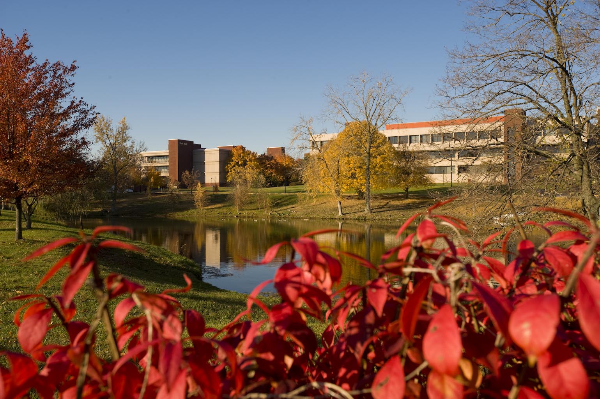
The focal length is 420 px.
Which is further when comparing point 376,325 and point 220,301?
point 220,301

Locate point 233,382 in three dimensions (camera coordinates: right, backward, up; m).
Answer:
(-0.12, -0.78, -0.34)

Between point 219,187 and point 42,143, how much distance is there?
187 feet

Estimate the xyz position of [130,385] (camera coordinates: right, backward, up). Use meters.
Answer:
(-0.31, -0.78, -0.34)

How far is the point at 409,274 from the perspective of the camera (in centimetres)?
91

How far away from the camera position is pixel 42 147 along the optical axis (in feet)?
38.9

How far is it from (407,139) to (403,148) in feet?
48.6

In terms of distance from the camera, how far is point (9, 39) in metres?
12.3

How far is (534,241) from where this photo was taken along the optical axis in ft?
57.9

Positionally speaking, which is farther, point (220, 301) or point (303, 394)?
point (220, 301)

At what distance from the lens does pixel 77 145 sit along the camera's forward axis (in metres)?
13.9

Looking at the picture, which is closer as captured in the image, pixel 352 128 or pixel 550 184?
pixel 550 184

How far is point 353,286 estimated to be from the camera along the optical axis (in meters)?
0.93

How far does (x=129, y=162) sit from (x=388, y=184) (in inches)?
1053

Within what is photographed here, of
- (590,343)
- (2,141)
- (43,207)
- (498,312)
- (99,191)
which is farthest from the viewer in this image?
(99,191)

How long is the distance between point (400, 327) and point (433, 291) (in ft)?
0.62

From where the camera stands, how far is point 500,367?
80 cm

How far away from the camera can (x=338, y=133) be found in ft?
129

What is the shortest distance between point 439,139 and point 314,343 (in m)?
12.0

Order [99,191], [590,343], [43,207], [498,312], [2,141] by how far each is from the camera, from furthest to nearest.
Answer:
[99,191] → [43,207] → [2,141] → [590,343] → [498,312]

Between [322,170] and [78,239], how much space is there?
35.0 meters

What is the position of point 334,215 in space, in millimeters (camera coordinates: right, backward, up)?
(2811, -34281, -1311)

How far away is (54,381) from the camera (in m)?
0.83
